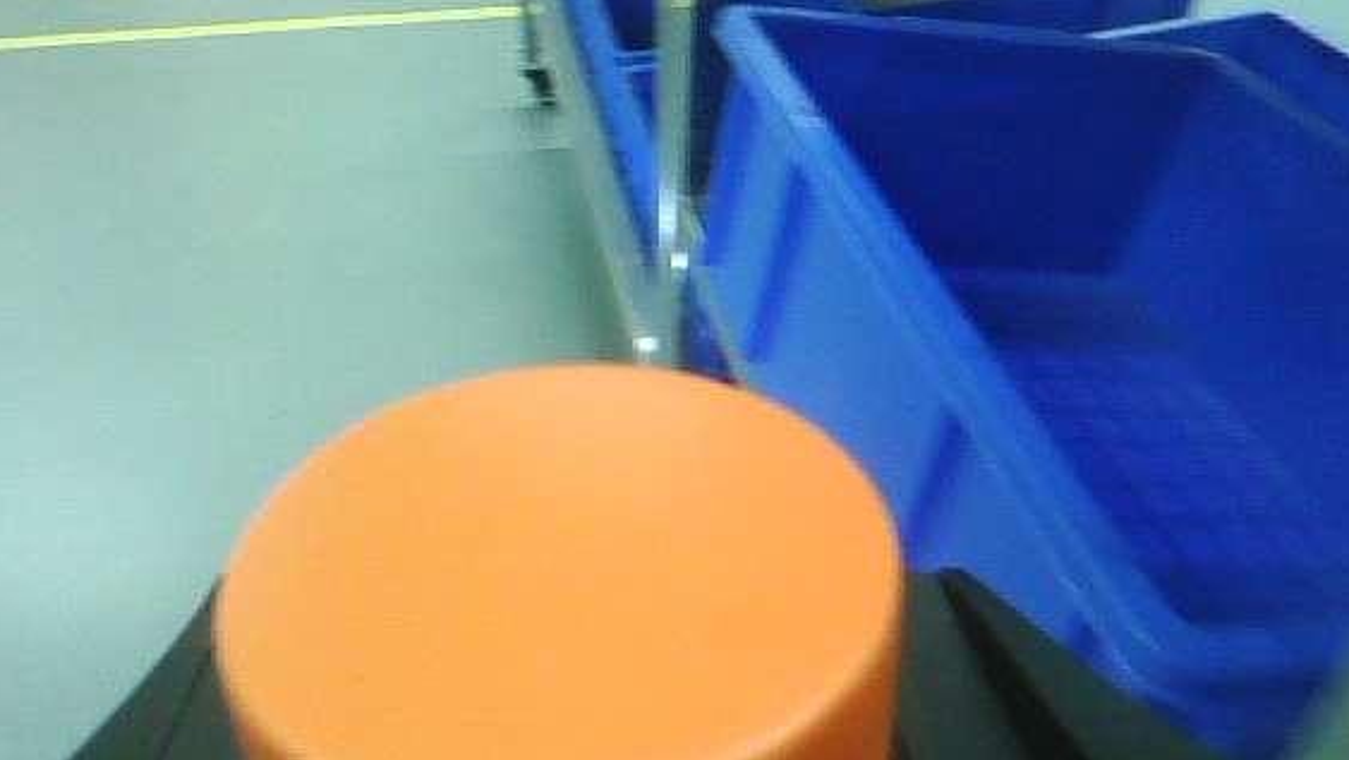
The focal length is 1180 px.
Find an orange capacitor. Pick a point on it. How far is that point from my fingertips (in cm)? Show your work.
Where the fingertips would meet: pixel (599, 638), depth: about 12.0 cm
Orange capacitor: pixel (559, 622), depth: about 7.6 cm
Ahead = object depth - fingertip depth = 7.6 - 12.0 = -4.4 cm
Right of the fingertips: about -0.3 cm
Down from the fingertips: about -1.2 cm
Total distance = sqrt(ahead^2 + right^2 + down^2) = sqrt((-4.4)^2 + (-0.3)^2 + (-1.2)^2) = 4.6 cm
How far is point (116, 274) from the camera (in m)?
2.019
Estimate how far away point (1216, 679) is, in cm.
32.7
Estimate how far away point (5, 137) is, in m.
2.396
